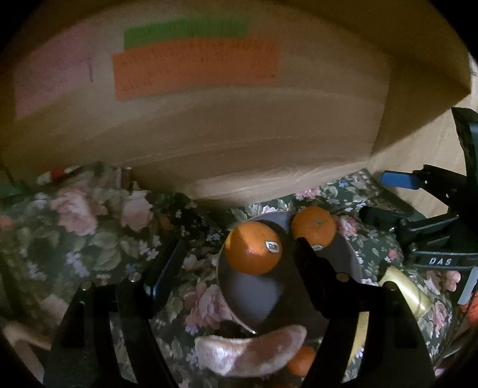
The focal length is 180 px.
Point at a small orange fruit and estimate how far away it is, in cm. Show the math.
Location: (253, 248)
Endpoints: (233, 229), (272, 268)
Apparent span = √((272 - 233)² + (268 - 229)²) = 55 px
Physical span ≈ 6.2 cm
Depth = focal length × physical span / apparent span = 180 × 6.2 / 55 = 20.3 cm
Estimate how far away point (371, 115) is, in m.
0.306
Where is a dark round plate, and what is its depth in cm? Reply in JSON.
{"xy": [271, 300], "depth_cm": 18.7}
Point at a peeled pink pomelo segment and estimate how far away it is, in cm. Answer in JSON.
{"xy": [218, 349], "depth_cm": 12.6}
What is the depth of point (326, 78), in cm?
22.8
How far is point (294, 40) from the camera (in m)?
0.177
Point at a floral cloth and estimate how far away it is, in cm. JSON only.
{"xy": [92, 229], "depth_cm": 12.4}
